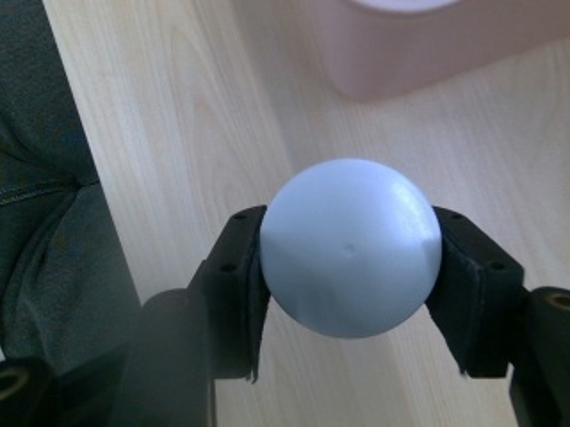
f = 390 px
(1) Range to the point at (159, 161)?
[A] 228 mm
[B] 127 mm
[C] 411 mm
[D] 70 mm
Solution: [A]
(2) Tell me the distance from the camera to the point at (264, 47).
[A] 382 mm
[B] 683 mm
[C] 214 mm
Solution: [C]
(3) Does the point at (202, 255) fall at a range of less than 100 mm from the camera?
[A] No
[B] Yes
Solution: [A]
(4) the depth at the point at (385, 392)?
[A] 391 mm
[B] 696 mm
[C] 219 mm
[D] 123 mm
Solution: [C]
